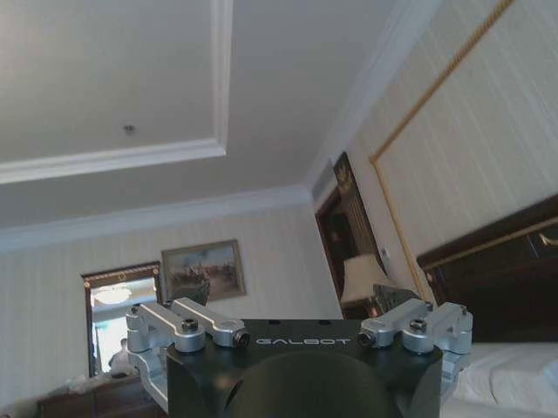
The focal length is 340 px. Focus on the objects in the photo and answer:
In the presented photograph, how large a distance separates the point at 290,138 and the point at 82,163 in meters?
1.765

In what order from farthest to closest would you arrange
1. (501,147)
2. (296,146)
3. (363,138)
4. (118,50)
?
(296,146) → (363,138) → (118,50) → (501,147)

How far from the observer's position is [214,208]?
3.894 meters

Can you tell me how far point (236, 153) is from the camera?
10.169 ft

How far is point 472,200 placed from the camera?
5.512 feet

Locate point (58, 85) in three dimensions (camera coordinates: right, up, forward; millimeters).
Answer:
(-1332, 774, 2078)

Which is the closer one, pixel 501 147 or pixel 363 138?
pixel 501 147

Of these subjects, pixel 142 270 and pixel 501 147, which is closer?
pixel 501 147

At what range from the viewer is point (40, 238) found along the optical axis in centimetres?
349.5

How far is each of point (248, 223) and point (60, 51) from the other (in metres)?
2.438

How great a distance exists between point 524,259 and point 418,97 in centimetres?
103.5

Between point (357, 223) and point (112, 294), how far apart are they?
2460mm

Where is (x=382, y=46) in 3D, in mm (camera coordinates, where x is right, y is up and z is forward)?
(685, 1059, 2175)

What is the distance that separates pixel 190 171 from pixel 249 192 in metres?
0.941

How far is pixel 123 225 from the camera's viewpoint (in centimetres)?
367.4

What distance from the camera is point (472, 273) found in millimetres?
1690

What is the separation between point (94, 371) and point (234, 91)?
2.778 metres

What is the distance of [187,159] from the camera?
9.795 ft

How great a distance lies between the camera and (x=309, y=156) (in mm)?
3479

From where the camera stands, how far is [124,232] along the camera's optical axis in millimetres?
3644

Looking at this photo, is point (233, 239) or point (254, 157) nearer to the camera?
point (254, 157)

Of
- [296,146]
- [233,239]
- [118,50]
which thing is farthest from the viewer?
[233,239]

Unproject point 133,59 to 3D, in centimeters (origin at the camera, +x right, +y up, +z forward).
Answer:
(-84.4, 90.7, 202.0)
